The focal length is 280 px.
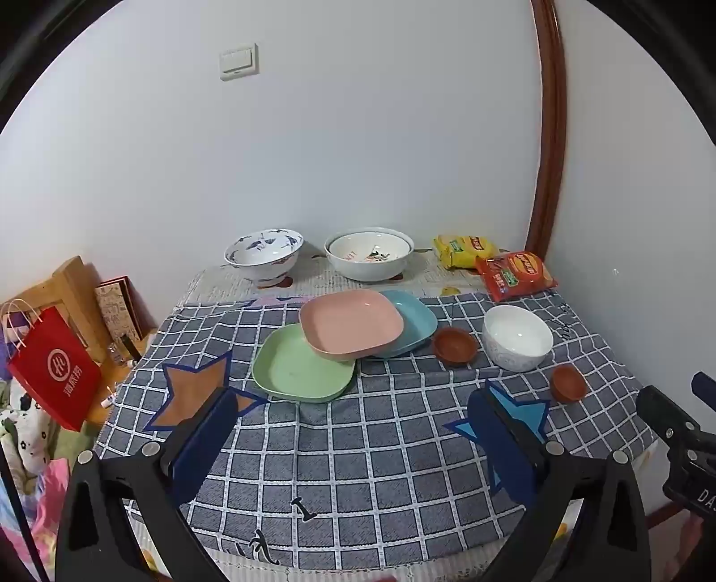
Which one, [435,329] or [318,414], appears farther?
[435,329]

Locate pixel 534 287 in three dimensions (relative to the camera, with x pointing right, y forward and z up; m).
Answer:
(0.396, 0.510, 0.053)

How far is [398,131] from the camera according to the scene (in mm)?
540

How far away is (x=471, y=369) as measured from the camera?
368 mm

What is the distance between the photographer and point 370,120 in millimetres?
521

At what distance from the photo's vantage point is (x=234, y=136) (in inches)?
19.74

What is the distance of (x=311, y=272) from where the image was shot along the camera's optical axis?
2.056 feet

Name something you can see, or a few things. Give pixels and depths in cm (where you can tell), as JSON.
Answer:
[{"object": "flowered bowl", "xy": [369, 255]}, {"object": "small brown bowl", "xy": [455, 345], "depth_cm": 41.4}, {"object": "blue-patterned bowl", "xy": [263, 255]}, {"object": "blue plate", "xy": [416, 320], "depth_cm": 46.8}, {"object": "white bowl", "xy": [517, 336], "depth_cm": 40.3}, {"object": "green plate", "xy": [299, 365], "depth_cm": 40.2}]

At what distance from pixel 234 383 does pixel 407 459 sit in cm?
26.0

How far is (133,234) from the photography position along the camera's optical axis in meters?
0.585

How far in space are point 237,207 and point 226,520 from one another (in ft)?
2.108

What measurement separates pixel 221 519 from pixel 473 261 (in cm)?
67.4

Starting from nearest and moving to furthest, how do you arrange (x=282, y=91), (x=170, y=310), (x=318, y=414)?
(x=318, y=414), (x=282, y=91), (x=170, y=310)

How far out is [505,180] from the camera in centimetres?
61.9

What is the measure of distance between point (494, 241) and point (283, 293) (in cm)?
61.7

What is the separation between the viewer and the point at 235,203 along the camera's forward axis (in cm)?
59.9

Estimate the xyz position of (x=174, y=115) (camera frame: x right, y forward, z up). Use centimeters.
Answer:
(-43.5, 43.2, 47.6)

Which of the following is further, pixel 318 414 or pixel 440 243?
pixel 440 243
